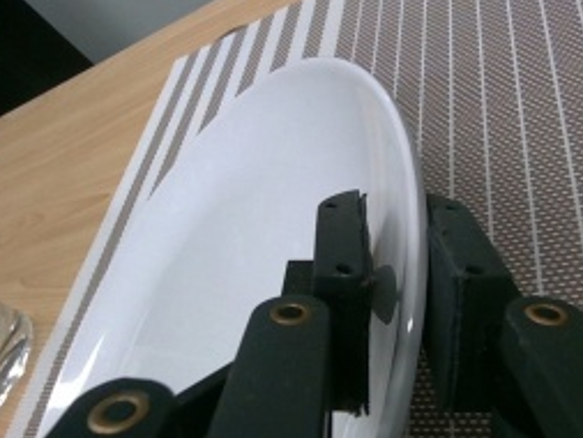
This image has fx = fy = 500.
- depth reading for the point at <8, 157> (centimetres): 49.0
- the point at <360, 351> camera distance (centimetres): 7.6
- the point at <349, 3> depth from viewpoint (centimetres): 27.6
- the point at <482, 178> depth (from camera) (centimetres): 16.2
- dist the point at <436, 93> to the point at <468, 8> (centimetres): 5.0
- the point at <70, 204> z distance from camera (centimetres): 34.8
